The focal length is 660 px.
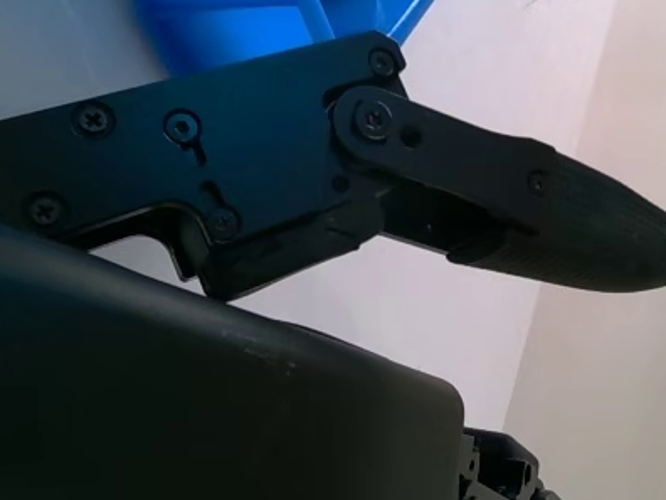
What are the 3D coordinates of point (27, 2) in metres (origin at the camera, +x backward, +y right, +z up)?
(-0.197, -0.086, 0.071)

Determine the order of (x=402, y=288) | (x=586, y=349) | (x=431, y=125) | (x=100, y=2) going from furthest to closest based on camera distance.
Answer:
(x=586, y=349)
(x=402, y=288)
(x=100, y=2)
(x=431, y=125)

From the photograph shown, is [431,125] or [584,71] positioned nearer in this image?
[431,125]

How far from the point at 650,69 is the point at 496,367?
35.3 centimetres

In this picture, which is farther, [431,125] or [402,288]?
[402,288]

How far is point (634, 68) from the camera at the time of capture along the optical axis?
25.03 inches

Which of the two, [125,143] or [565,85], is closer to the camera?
[125,143]

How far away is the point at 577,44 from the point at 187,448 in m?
0.619

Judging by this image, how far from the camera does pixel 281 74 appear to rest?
0.278 ft

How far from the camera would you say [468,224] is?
9.6 centimetres

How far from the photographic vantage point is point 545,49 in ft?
1.721

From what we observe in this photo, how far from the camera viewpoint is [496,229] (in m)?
0.094

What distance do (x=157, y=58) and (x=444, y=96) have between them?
0.207 m

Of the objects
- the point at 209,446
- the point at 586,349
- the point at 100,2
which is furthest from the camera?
the point at 586,349

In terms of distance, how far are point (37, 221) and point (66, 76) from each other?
15.1 centimetres

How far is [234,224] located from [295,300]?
0.221 m

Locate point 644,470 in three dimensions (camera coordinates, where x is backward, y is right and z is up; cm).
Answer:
(-47.9, 23.5, -16.7)

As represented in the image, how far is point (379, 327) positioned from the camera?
361 mm

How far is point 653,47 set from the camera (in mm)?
636

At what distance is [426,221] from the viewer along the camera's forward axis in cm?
9.7

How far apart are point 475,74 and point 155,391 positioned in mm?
399

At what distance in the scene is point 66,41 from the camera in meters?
0.207

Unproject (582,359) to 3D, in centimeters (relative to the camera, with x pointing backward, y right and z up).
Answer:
(-53.5, 20.8, -9.2)
